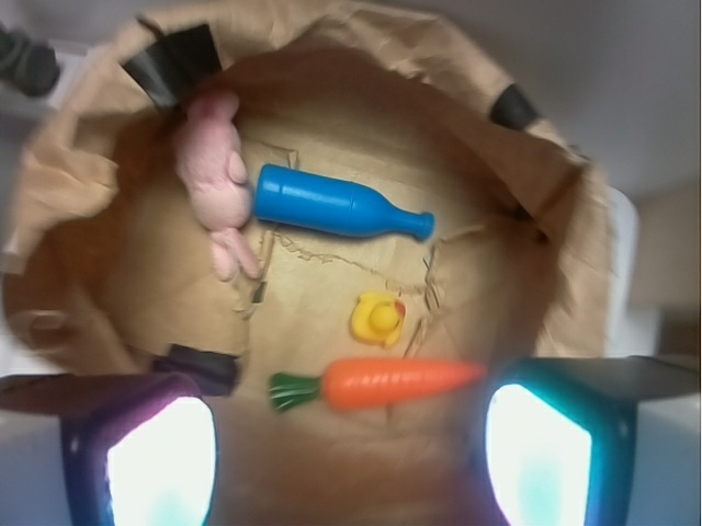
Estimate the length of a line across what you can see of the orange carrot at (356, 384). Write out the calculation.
True size ≈ 12.8 cm
Edge pixels: (270, 387), (479, 380)
Size in pixels = √((479 − 270)² + (387 − 380)²) = 209 px
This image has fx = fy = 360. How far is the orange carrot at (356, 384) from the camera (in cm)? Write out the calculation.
Depth = focal length × true size ÷ size in pixels = 360 × 12.8 ÷ 209 = 22.0 cm
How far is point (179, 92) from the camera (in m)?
0.15
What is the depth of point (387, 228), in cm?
22.3
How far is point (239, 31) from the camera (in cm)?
14.8
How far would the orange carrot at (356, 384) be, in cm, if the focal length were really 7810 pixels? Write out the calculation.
Depth = focal length × true size ÷ size in pixels = 7810 × 12.8 ÷ 209 = 478.3 cm
